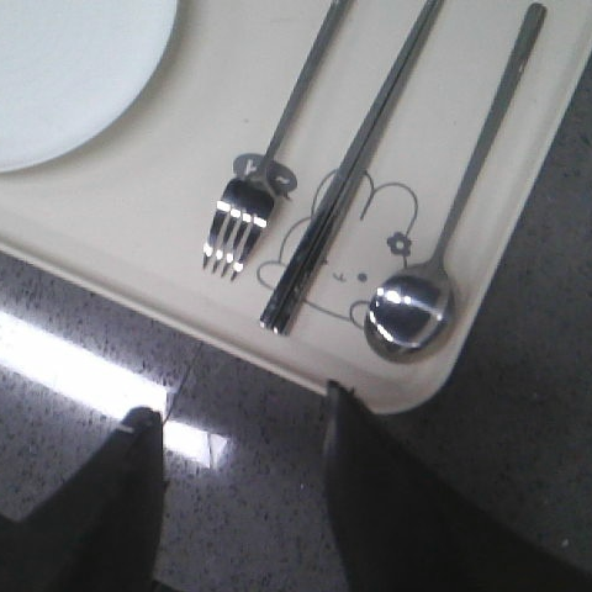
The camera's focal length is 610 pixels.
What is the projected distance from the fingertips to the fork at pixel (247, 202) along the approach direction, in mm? 178 mm in the pointing direction.
